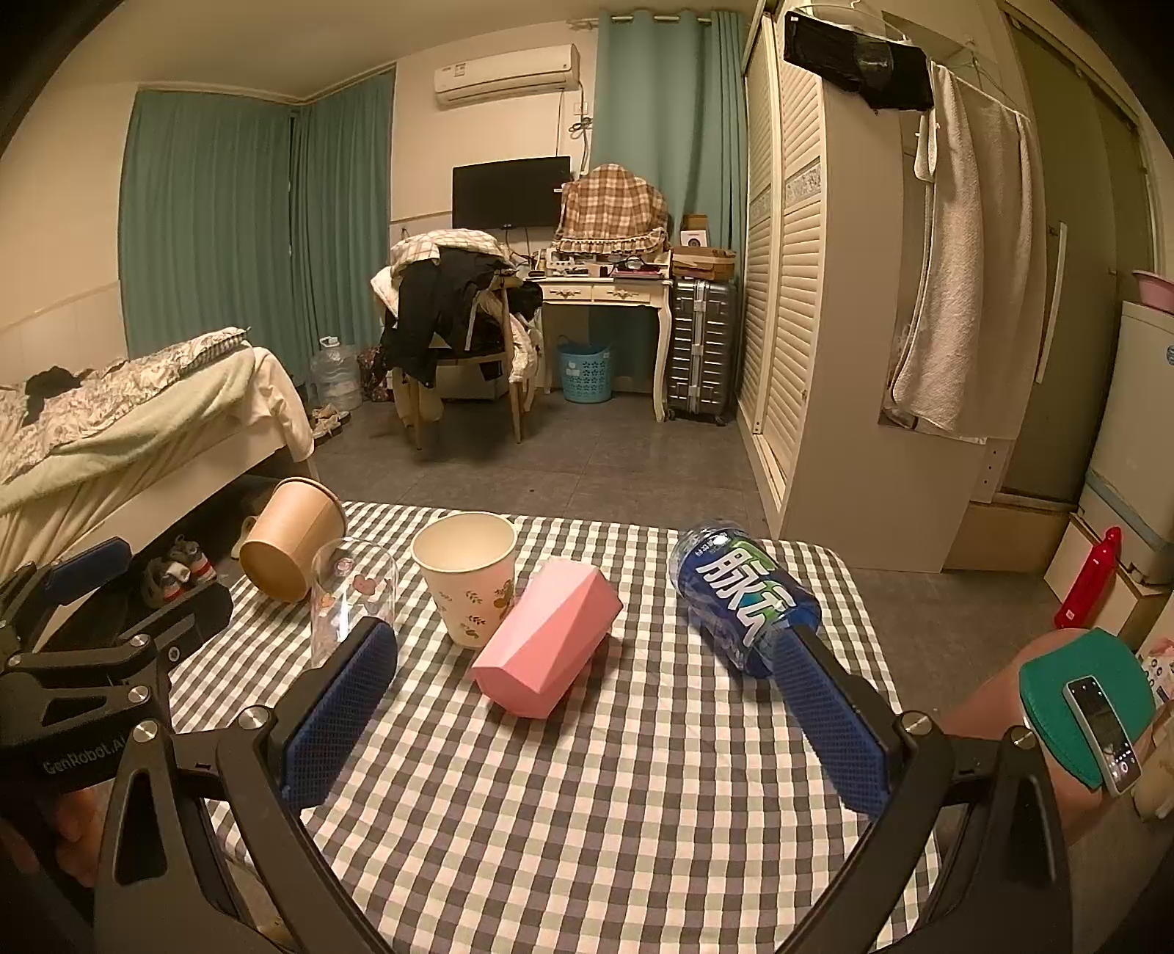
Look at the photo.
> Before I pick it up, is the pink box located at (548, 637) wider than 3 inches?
No
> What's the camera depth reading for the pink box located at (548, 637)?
Maybe 10.0 inches.
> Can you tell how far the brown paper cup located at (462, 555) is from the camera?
It's roughly 12.5 inches from the lens.
